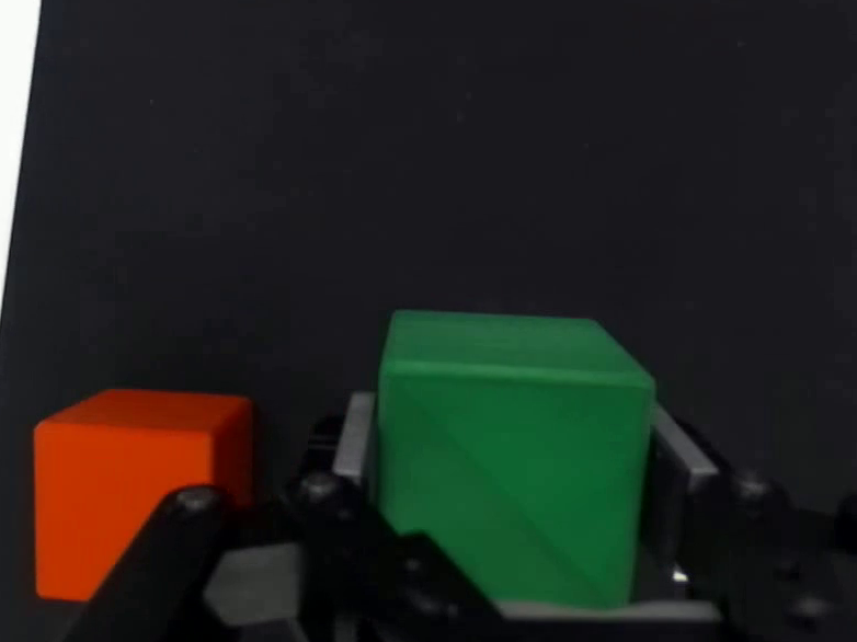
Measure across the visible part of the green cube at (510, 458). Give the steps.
Real span ≈ 5.2 cm
Edges: (374, 446), (647, 470)
Apparent span = sqrt((647 - 374)^2 + (470 - 446)^2) = 274 px
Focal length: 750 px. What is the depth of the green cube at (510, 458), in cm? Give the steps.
Distance = focal length * real span / apparent span = 750 * 5.2 / 274 = 14.2 cm
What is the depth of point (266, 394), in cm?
24.6
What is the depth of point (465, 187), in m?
0.231
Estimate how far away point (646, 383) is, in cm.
13.8
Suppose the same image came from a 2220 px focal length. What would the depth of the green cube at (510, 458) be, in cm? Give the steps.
Distance = focal length * real span / apparent span = 2220 * 5.2 / 274 = 42.1 cm
